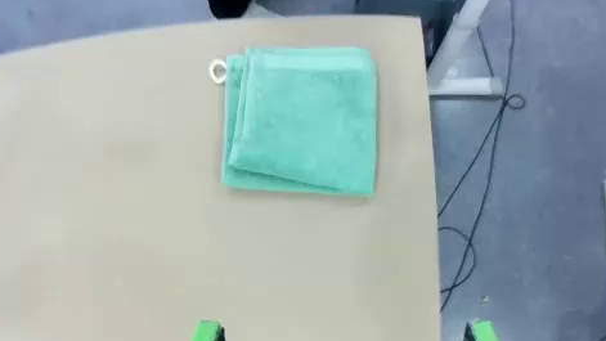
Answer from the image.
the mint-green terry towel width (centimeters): 18
